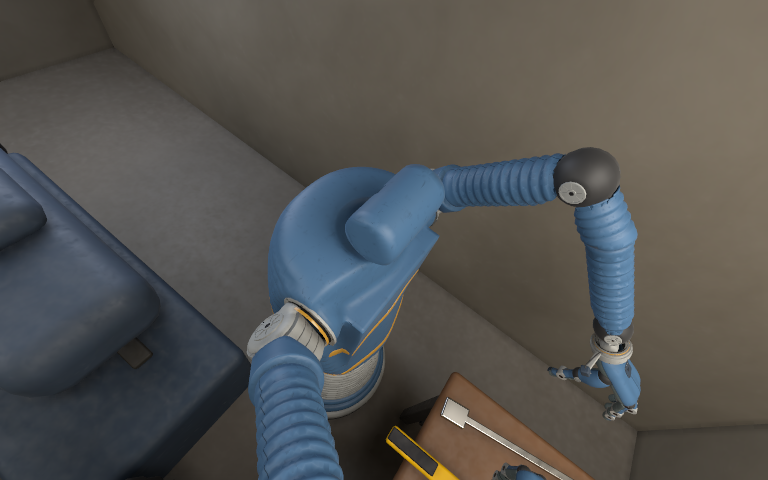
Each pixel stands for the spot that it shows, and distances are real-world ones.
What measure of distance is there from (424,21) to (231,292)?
173.4 cm

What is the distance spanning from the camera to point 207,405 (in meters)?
1.222

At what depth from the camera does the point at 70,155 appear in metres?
2.258

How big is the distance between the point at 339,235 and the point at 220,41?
1980 mm

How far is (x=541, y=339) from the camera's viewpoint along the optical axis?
2.011m

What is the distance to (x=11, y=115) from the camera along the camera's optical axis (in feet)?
7.658

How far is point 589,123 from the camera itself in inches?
44.22

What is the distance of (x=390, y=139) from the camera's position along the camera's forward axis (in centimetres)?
170.0

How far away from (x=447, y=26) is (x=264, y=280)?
5.473 feet

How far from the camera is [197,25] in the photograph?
80.22 inches

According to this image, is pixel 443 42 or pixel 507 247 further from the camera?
pixel 507 247

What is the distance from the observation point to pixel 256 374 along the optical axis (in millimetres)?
543

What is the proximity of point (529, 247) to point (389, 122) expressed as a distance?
3.044ft

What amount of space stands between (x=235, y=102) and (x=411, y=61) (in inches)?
60.86

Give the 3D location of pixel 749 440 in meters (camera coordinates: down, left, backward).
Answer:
(0.903, -1.646, -1.478)

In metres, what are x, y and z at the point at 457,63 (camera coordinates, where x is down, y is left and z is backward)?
(-0.675, -0.281, -1.256)

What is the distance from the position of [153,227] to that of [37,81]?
1727 mm

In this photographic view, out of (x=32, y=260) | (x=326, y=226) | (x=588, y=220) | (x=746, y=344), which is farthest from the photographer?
(x=746, y=344)

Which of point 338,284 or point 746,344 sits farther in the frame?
point 746,344

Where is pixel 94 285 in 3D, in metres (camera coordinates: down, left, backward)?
(0.145, 0.925, -1.049)

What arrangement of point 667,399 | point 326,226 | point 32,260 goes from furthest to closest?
point 667,399
point 32,260
point 326,226

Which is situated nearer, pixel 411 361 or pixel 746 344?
pixel 746 344

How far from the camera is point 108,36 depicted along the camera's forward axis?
9.340ft
